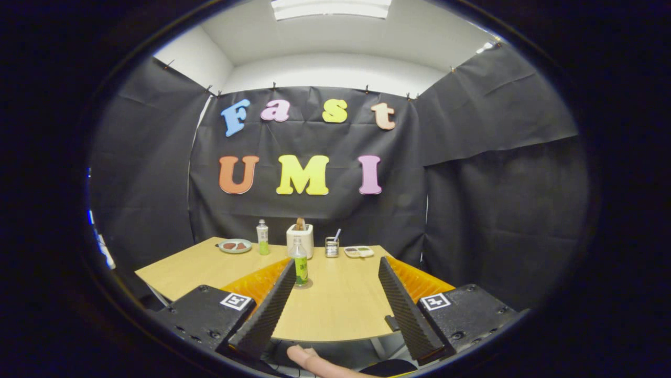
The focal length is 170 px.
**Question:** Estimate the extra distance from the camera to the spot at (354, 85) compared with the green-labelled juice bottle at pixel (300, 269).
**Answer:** Seen from the camera, the spot at (354, 85) lies further off than the green-labelled juice bottle at pixel (300, 269) by about 70.5 cm.

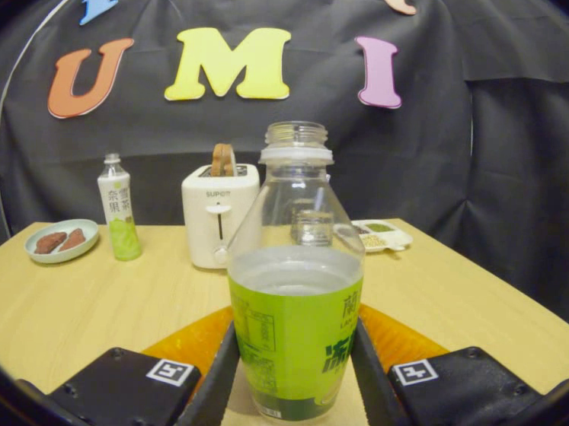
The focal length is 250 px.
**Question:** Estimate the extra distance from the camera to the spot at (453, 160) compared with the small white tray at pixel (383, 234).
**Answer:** Seen from the camera, the spot at (453, 160) lies further off than the small white tray at pixel (383, 234) by about 20.6 cm.

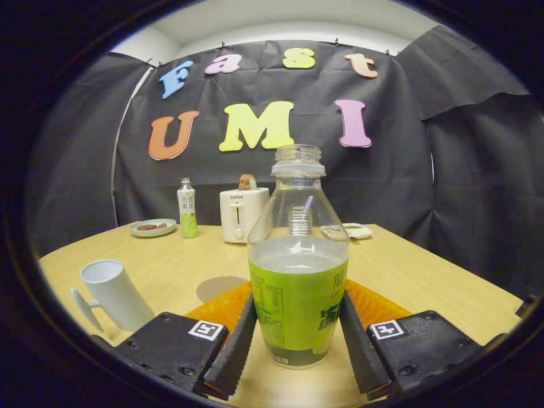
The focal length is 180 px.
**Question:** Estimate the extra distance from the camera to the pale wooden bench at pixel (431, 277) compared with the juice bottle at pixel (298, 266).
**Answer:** Seen from the camera, the pale wooden bench at pixel (431, 277) lies further off than the juice bottle at pixel (298, 266) by about 11.1 cm.

